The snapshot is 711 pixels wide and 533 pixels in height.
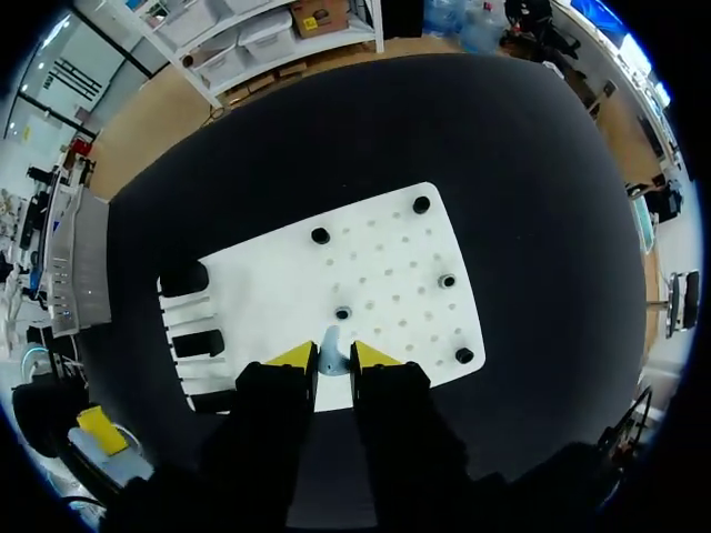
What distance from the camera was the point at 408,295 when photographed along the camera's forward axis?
0.168 meters

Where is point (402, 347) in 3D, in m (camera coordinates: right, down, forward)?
(0.046, 0.066, 0.164)

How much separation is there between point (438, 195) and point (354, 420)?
19.8 cm

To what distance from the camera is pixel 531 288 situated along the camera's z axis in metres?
0.154

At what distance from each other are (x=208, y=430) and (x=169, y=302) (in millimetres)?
156

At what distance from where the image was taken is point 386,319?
168mm

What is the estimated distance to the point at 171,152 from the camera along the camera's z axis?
0.238m

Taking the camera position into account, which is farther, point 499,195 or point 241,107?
point 241,107

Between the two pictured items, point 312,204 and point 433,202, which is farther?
point 312,204

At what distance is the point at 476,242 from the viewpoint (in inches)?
6.59

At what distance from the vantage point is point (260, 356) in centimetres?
17.9

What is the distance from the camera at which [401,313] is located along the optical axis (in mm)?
167

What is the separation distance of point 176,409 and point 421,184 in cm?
37.0

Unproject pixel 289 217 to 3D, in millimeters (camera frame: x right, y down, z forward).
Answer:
(-44, -36, 194)

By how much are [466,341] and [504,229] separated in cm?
9.9

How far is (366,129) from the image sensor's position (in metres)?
0.192

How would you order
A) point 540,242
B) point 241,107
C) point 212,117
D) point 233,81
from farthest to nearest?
point 212,117 > point 233,81 > point 241,107 > point 540,242

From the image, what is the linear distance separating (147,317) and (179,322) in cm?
8.0

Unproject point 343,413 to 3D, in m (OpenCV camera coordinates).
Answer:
(0.002, 0.130, 0.168)

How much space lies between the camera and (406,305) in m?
0.167

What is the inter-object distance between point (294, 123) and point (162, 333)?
278 mm

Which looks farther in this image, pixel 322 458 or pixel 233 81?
pixel 233 81

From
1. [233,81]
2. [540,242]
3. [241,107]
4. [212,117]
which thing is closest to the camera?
[540,242]
